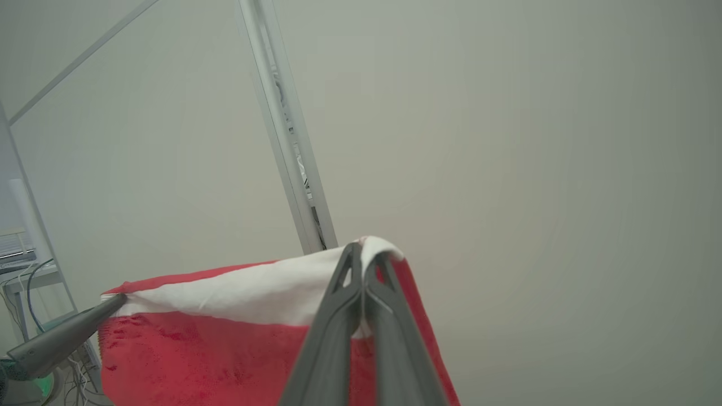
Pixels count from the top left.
Of the spot at pixel (505, 341) and the spot at pixel (162, 31), which lies nearer to the camera? The spot at pixel (505, 341).
How far is the spot at pixel (217, 113) from me, looking through this camera? (in millimeters) 518 millimetres.
Need depth of the spot at pixel (583, 338) from the camera. (in millimeters) 398 millimetres.
What's the range from the camera to the spot at pixel (364, 177)? (in millimeters) 475 millimetres.
From the viewpoint of this shot, is the spot at pixel (302, 204) under 400 millimetres away? Write 1 for yes and 0 for no. 0
What's the camera depth reading for the spot at pixel (652, 363)? (in millimeters) 368 millimetres.
